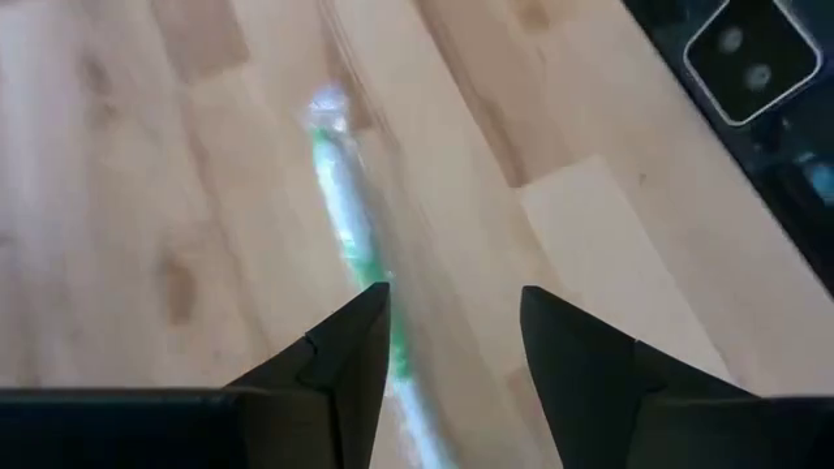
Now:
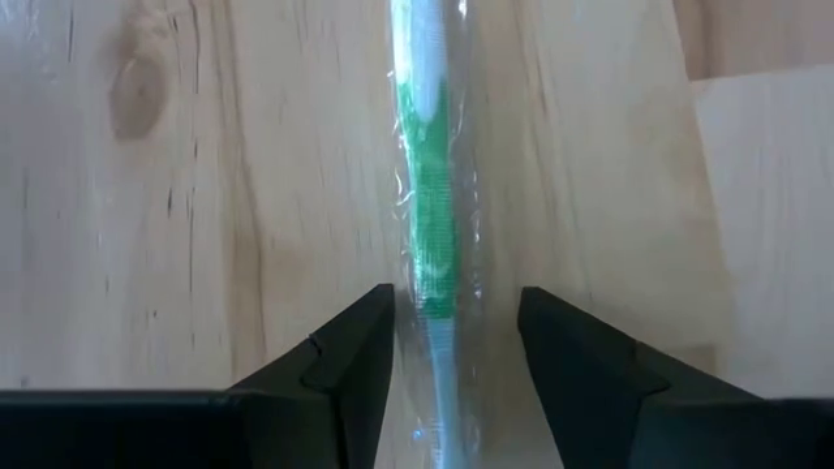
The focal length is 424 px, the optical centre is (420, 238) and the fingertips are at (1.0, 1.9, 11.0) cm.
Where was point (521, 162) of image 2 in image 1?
[428, 268]
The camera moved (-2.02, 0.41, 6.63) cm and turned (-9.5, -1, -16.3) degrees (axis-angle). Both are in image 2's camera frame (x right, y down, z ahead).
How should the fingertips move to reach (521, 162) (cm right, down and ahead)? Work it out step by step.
Same point in image 1: (428, 268)
Lens distortion: small
Corrected for the turn = (428, 268) rotated by (9.5, 1, 16.3) degrees = (437, 201)
Shift in x = 437 - 521 = -84 px
Pixels from centre = 437 - 420 = 17 px
Depth = (focal length * move right - pixels from centre * move ahead) / shift = (424 * (-2.02) - 17 * 6.63) / (-84) = (-856.48 - 112.71) / (-84) = -969.19 / (-84) = 11.5 cm
Right of the camera = (x - centre x) * depth / focal length = (521 - 420) * 11.5 / 424 = 2.7 cm
Down from the camera = (y - centre y) * depth / focal length = (162 - 238) * 11.5 / 424 = -2.1 cm
Offset = (right, down, depth) - fingertips = (2.7, -2.1, 11.5) - (1.0, 1.9, 11.0) = (1.7, -4.0, 0.5) cm
Between the fingers? no
